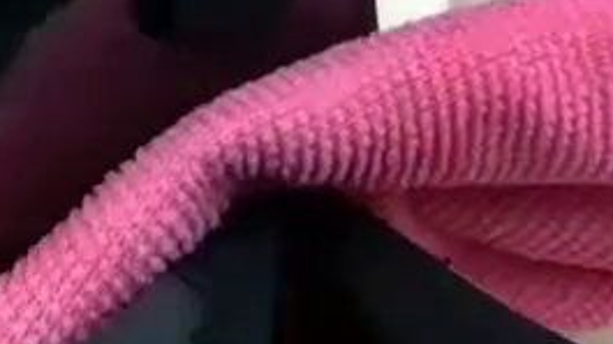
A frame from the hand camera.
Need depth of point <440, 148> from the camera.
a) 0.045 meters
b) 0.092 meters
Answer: b
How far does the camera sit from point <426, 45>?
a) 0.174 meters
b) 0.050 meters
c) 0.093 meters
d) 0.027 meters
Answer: c
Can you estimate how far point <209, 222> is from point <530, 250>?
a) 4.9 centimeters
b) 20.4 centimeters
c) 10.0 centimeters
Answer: a
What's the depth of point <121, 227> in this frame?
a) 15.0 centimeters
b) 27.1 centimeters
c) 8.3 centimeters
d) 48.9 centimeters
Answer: c
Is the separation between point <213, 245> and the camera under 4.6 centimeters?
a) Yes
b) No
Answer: b
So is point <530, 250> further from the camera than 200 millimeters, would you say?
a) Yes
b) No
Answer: b
